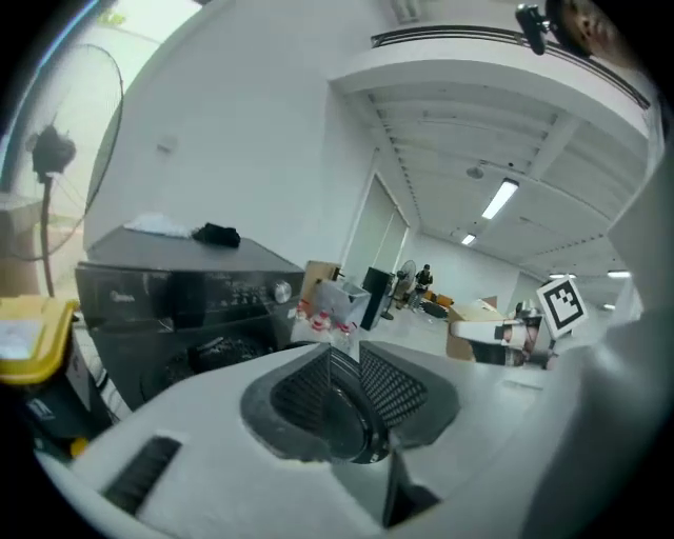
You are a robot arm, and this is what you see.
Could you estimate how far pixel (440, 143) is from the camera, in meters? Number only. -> 1.50
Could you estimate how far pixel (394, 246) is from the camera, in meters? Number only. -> 4.49
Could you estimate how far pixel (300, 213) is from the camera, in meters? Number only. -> 1.36
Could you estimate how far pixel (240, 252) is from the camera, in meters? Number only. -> 0.50
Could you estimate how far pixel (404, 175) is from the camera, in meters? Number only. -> 2.68
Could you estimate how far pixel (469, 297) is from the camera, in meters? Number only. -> 4.55
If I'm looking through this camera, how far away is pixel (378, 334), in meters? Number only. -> 2.62
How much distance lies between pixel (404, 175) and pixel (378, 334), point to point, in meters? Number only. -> 3.00
